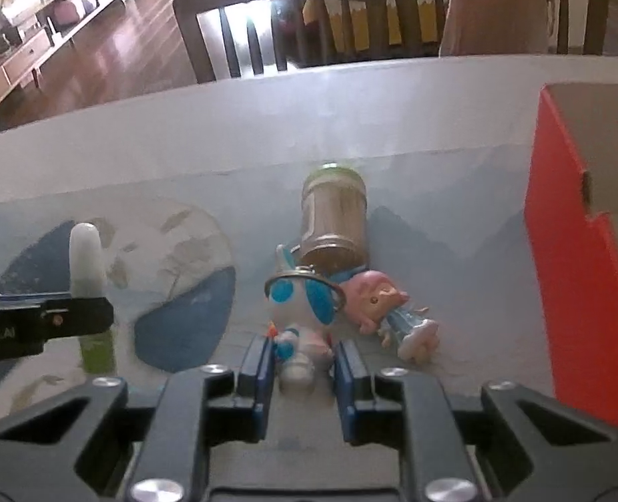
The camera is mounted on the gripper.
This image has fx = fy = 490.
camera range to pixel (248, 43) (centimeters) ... 99.8
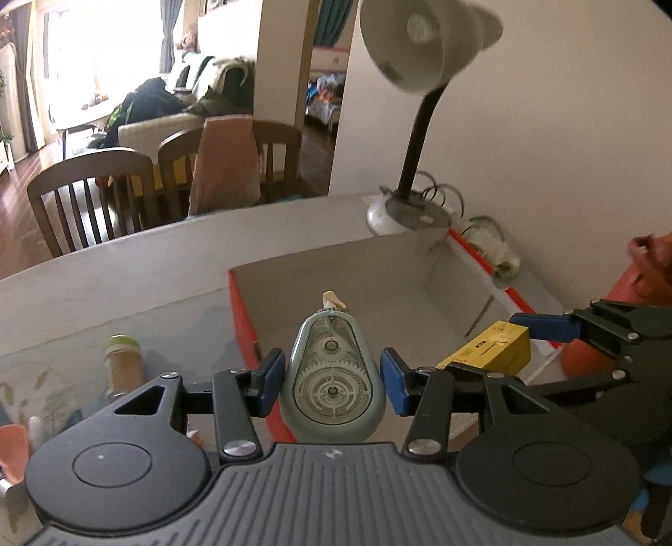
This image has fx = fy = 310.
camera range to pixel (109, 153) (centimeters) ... 61.7
